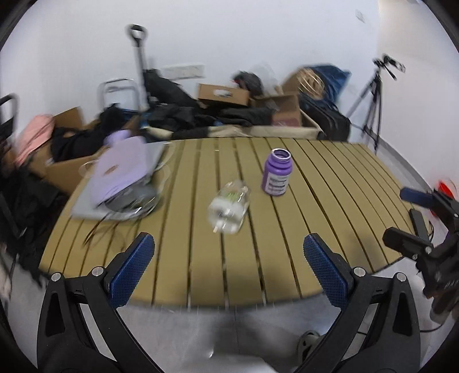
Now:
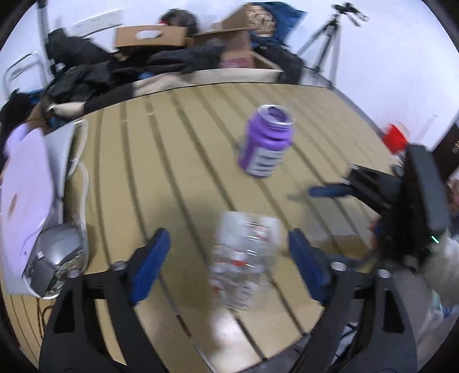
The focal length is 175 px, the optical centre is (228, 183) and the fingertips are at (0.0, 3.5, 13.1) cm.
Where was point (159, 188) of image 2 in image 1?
[209, 194]
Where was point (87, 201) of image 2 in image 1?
[165, 184]
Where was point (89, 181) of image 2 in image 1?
[169, 175]
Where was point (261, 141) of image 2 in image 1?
[270, 169]
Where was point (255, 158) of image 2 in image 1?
[268, 180]
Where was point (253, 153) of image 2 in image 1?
[267, 178]
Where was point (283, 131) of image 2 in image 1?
[283, 163]
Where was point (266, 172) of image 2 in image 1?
[274, 191]
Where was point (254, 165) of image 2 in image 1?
[267, 185]
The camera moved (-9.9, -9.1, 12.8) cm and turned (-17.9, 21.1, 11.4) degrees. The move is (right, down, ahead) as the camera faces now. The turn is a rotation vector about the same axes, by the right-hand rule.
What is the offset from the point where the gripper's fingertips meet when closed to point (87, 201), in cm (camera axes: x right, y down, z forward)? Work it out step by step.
Match in image 1: (165, 184)
Lens distortion: significant, but it mostly cancels in the depth
Without the rotation = (165, 184) rotated by (17.9, -21.1, -11.4) degrees = (67, 145)
Parallax in y = 145 - 201 = -56 px
Pixels from centre = 145 - 183 = -38 px
Depth = (focal length * move down - pixels from centre * move ahead) / parallax = (175 * (-9.1) - (-38) * 12.8) / (-56) = (-1592.5 - (-486.4)) / (-56) = -1106.1 / (-56) = 19.8 cm
Right of the camera: about -21.0 cm
Down from the camera: about 2.7 cm
Offset = (right, down, depth) - fingertips = (-21.0, 2.7, 19.8) - (0.0, 3.5, 13.1) = (-21.0, -0.8, 6.7) cm
If I closed now, would that point be between the fingertips? no
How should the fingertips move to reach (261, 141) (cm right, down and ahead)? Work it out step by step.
Match in image 1: (270, 169)
Lens distortion: small
Without the rotation = (270, 169) rotated by (17.9, -21.1, -11.4) degrees = (196, 109)
Parallax in x = 196 - 261 = -65 px
Pixels from centre = 196 - 228 = -32 px
Depth = (focal length * move right - pixels from centre * move ahead) / parallax = (175 * (-9.9) - (-32) * 12.8) / (-65) = (-1732.5 - (-409.6)) / (-65) = -1322.9 / (-65) = 20.4 cm
Right of the camera = (x - centre x) * depth / focal length = (261 - 228) * 20.4 / 175 = 3.8 cm
Down from the camera = (y - centre y) * depth / focal length = (141 - 183) * 20.4 / 175 = -4.9 cm
Offset = (right, down, depth) - fingertips = (3.8, -4.9, 20.4) - (0.0, 3.5, 13.1) = (3.8, -8.4, 7.3) cm
If I closed now, would that point be between the fingertips? no
